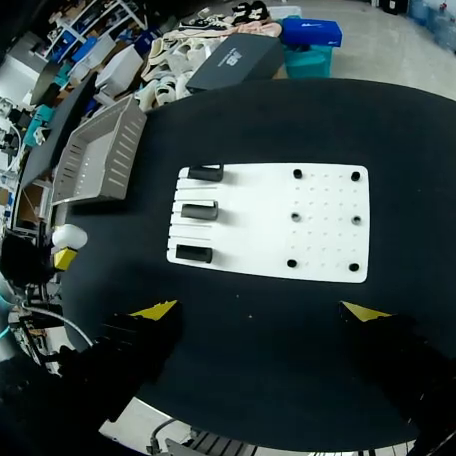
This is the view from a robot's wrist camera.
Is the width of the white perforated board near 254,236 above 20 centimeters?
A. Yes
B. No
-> B
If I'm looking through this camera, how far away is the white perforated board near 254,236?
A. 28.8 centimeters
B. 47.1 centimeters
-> A
